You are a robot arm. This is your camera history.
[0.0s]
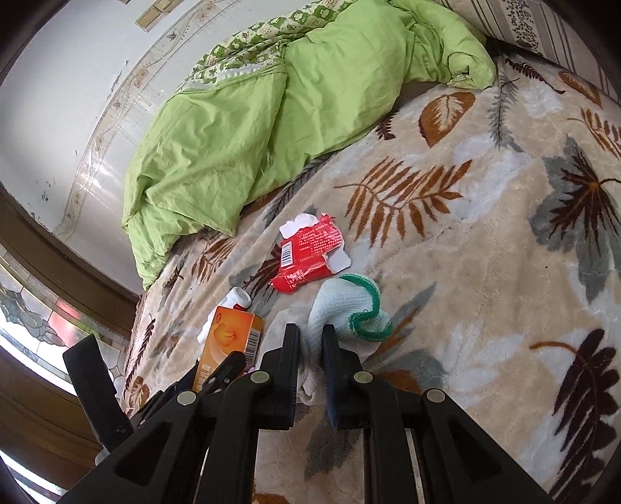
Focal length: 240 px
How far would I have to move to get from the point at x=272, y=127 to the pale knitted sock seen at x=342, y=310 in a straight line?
38.3 centimeters
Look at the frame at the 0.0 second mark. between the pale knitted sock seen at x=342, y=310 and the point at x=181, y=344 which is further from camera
The point at x=181, y=344
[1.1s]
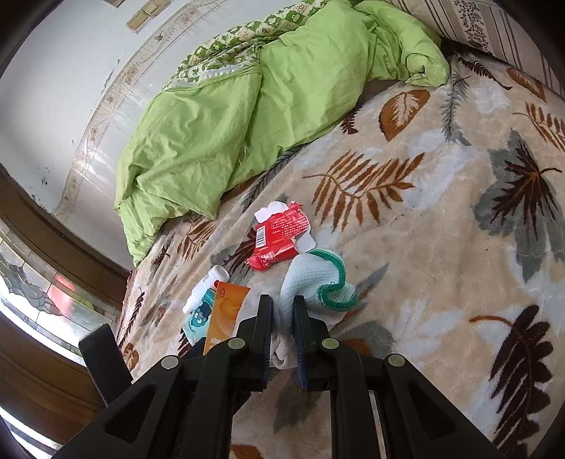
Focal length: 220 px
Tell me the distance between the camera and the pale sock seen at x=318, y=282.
12.0 centimeters
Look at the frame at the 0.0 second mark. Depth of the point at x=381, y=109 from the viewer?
33.1 centimeters
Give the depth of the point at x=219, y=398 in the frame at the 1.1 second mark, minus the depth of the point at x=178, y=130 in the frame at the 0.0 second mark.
-31.5 centimeters
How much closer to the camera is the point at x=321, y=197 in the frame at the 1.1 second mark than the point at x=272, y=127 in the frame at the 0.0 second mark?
9.9 centimeters
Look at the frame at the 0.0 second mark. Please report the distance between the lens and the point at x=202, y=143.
36.7 centimeters
